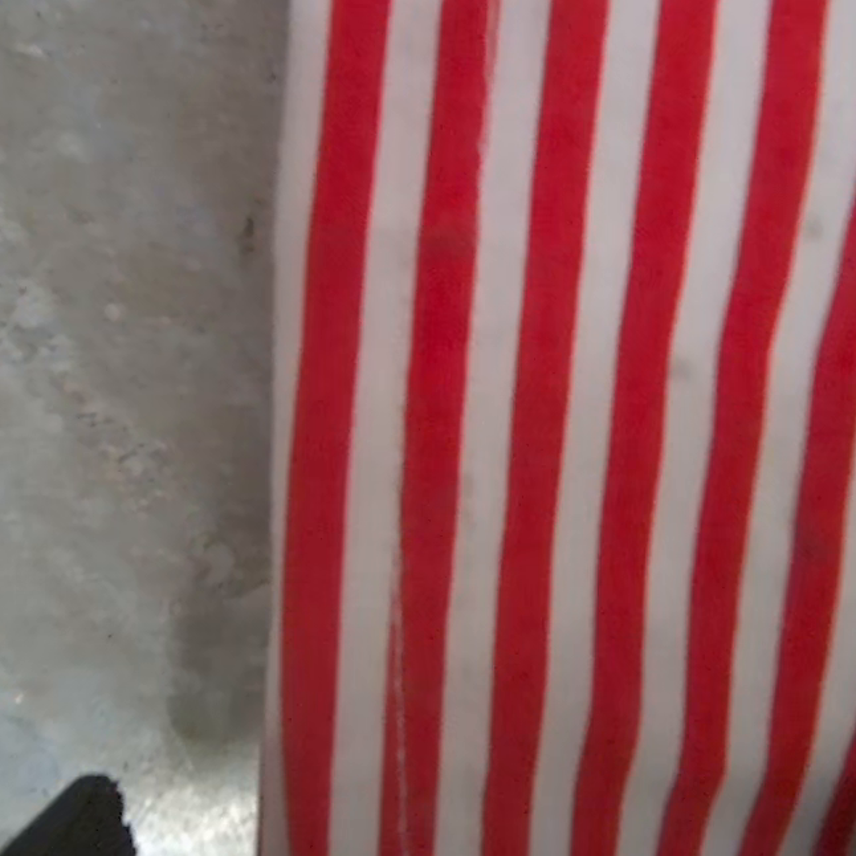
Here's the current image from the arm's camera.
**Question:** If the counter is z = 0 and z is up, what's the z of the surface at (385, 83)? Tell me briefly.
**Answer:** It's 1.8 cm up.

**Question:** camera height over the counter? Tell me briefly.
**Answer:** It's 9.9 cm up.

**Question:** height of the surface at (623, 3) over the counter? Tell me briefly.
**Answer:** It's 1.5 cm up.

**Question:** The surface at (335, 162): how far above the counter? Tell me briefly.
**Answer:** Its height is 1.8 cm.

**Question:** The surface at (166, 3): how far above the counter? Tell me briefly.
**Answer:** Its height is 0.0 cm.

